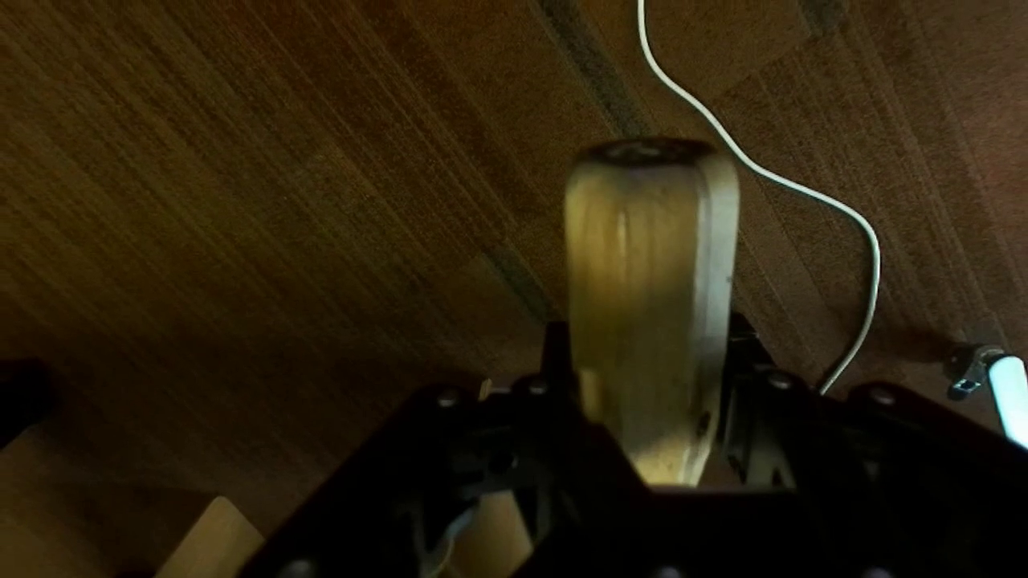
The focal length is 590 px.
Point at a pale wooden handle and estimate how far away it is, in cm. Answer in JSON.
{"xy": [634, 241], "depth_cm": 12.2}
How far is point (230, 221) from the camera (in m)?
1.02
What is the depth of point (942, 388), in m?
1.16
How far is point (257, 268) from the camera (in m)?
1.06
